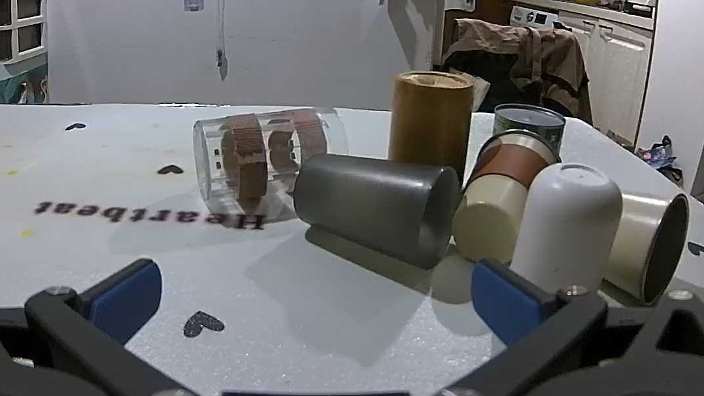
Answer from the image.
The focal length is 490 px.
- Measure the cup at (395, 209) for me, longest side.
A: 25.1 centimetres
B: 52.6 centimetres
C: 11.9 centimetres
D: 110.6 centimetres
- C
- Would a 9.5 centimetres slot accommodate the cup at (395, 209) widthwise?
A: No
B: Yes
- B
- Camera distance of the cup at (395, 209)?
A: 9.5 centimetres
B: 14.3 centimetres
C: 21.4 centimetres
D: 32.3 centimetres
- D
